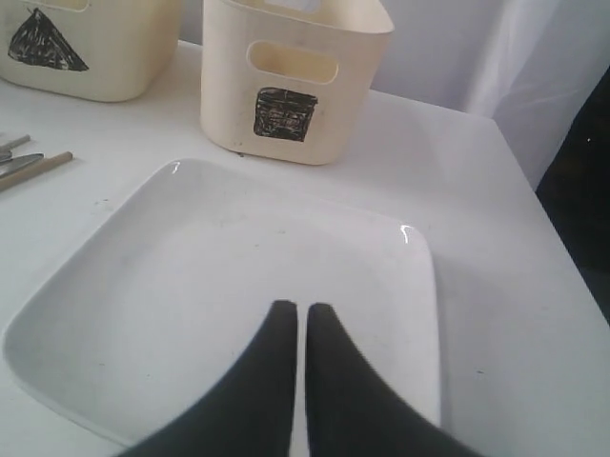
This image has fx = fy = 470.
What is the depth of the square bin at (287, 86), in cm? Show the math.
Real span: about 16.1 cm
Opposite edges: (201, 82), (371, 82)
Apparent span = 371 - 201 = 170 px
Depth = focal length * real span / apparent span = 470 * 16.1 / 170 = 44.5 cm
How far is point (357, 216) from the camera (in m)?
0.421
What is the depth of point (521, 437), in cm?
29.6
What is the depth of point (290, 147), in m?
0.473
